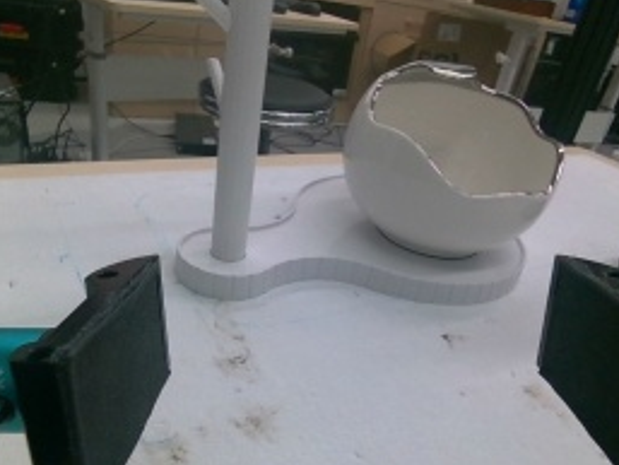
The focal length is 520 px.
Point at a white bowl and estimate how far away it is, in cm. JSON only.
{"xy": [451, 157], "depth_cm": 38.4}
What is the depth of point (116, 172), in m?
0.403
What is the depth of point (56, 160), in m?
1.810
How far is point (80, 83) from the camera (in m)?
2.472
